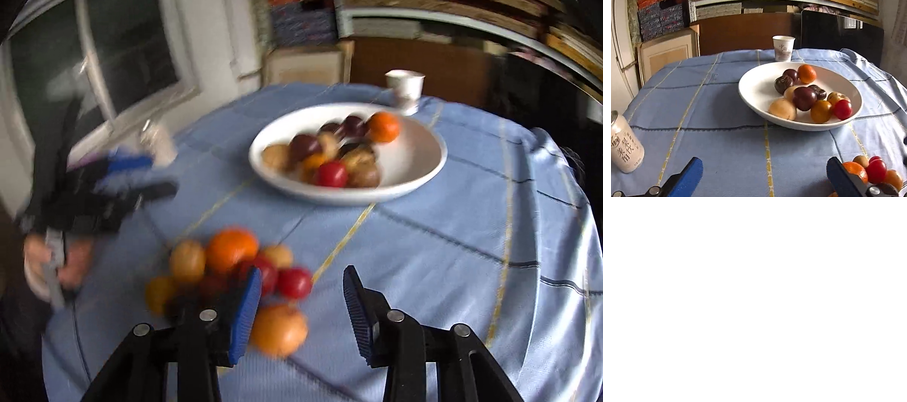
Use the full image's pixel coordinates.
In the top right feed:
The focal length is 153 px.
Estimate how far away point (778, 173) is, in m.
0.186
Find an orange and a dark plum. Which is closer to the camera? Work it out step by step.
Orange: pixel (807, 73), depth ≈ 33.1 cm
Dark plum: pixel (805, 98), depth ≈ 23.0 cm
Compare the depths: 23.0 < 33.1
Answer: dark plum
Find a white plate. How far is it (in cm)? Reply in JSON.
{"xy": [757, 75], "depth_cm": 34.8}
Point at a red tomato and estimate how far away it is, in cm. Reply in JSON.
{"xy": [842, 109], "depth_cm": 21.3}
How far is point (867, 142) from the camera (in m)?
0.218
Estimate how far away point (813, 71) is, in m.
0.336
